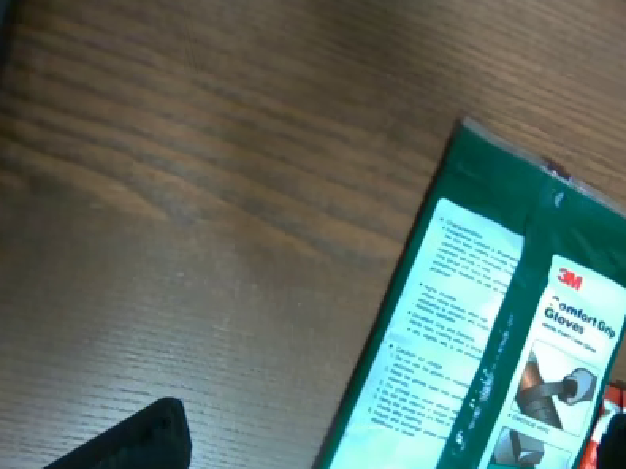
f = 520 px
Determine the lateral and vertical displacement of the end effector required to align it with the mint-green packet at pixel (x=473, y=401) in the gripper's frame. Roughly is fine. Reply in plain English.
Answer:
The alignment correction needed for the mint-green packet at pixel (x=473, y=401) in the gripper frame is 4 cm to the right and 11 cm down.
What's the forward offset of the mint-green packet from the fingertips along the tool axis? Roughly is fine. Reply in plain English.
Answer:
To be level with the mint-green packet, the gripper must still advance 13 cm.
